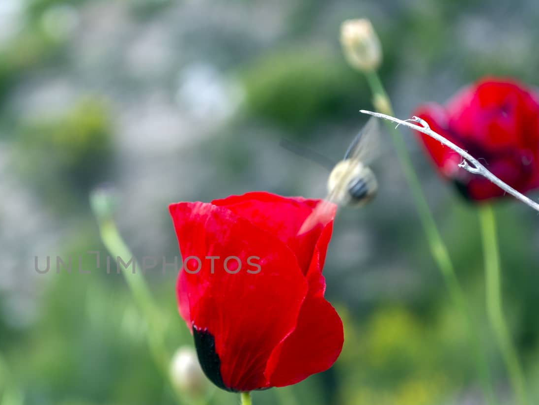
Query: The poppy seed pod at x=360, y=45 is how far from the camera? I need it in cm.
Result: 29.6 cm
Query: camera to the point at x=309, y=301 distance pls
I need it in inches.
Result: 8.8 in
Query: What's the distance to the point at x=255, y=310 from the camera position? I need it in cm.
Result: 22.4 cm
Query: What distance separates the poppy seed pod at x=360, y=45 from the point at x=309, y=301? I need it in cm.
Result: 10.0 cm
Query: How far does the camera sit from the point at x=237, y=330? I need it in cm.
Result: 22.6 cm
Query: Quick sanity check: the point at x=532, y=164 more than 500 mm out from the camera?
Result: no
